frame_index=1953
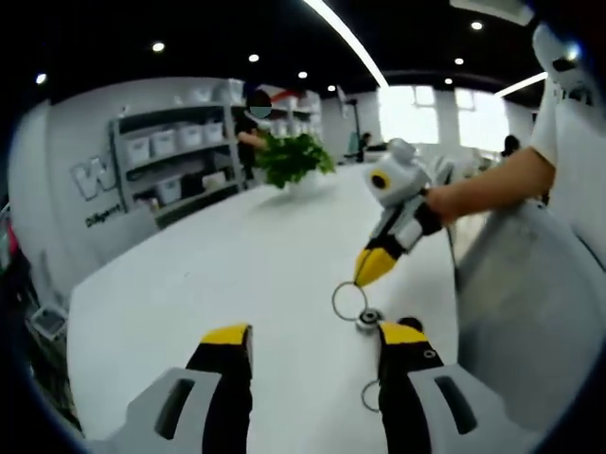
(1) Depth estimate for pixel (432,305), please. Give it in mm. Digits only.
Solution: 272
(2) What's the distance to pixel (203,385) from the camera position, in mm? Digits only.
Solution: 50
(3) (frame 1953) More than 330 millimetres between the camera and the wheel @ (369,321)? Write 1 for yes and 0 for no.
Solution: 0
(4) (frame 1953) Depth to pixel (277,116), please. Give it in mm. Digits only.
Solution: 3248
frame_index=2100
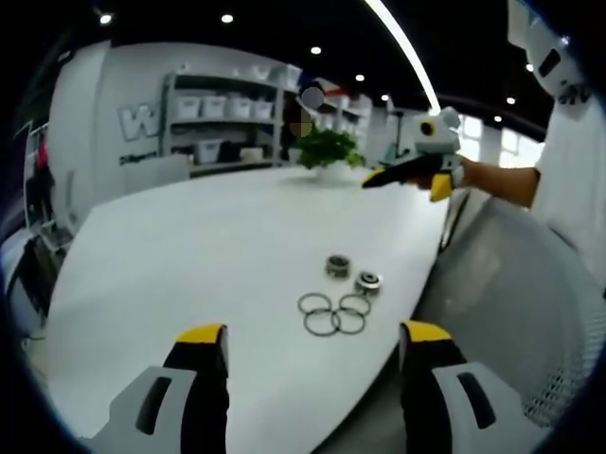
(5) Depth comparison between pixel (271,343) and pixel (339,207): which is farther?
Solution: pixel (339,207)
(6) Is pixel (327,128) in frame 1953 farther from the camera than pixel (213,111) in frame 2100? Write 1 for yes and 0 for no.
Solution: 1
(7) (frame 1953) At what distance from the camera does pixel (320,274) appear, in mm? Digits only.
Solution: 398
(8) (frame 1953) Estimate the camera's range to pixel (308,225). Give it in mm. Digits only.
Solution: 633
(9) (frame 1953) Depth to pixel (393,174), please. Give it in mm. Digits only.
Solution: 230
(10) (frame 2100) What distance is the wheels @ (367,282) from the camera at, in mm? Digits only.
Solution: 277
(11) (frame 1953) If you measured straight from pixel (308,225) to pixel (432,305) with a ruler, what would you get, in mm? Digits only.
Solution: 439
